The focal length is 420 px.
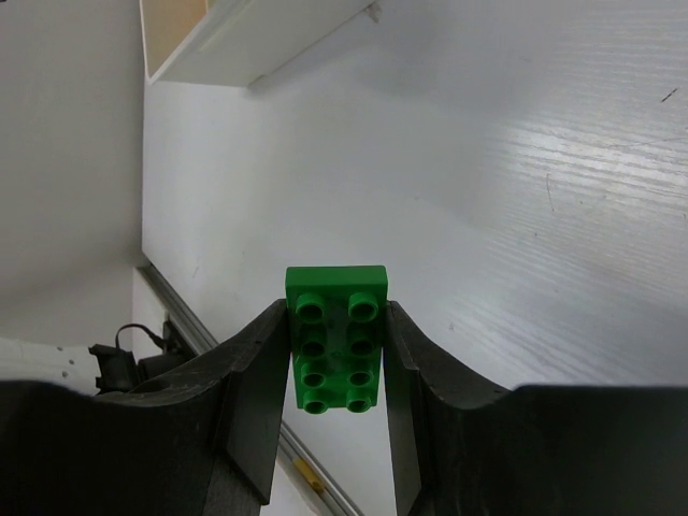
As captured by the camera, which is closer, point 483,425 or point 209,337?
point 483,425

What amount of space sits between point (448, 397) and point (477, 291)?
0.192 m

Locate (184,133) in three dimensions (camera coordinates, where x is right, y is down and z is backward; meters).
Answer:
(-0.236, -0.169, -0.586)

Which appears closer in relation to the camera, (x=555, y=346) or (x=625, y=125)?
(x=625, y=125)

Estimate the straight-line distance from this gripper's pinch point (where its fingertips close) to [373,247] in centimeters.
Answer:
16.9

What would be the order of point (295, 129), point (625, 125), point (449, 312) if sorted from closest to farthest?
point (625, 125)
point (449, 312)
point (295, 129)

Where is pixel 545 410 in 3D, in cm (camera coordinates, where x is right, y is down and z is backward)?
(1.5, 1.2, -3.2)

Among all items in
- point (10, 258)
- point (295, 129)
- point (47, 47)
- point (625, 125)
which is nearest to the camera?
point (625, 125)

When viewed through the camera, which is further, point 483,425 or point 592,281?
point 592,281

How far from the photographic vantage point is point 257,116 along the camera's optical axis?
1.406 ft

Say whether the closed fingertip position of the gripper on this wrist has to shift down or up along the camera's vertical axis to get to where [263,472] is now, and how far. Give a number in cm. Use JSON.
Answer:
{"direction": "down", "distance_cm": 3.4}

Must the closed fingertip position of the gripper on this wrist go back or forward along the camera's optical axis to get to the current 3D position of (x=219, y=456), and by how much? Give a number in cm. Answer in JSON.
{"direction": "back", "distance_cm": 7.9}

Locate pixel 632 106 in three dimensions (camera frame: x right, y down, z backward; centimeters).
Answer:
(12.2, -6.5, -18.2)

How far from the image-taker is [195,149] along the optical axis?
0.560m

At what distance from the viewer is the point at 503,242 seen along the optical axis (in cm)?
23.5

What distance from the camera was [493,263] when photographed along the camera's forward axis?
0.240 m

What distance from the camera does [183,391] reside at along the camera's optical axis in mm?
70

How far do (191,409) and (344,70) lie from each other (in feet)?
1.021

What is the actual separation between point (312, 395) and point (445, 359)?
0.076 m

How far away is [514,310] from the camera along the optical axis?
0.233 meters

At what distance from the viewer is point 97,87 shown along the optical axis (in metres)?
0.675

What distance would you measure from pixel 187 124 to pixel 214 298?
0.240 meters

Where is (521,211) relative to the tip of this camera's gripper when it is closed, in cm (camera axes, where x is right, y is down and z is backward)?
(9.6, -4.2, -7.6)

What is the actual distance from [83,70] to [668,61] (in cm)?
76.5

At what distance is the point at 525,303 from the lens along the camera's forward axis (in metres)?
0.228

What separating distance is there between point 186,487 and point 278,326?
2.36 inches

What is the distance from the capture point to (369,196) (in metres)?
0.313
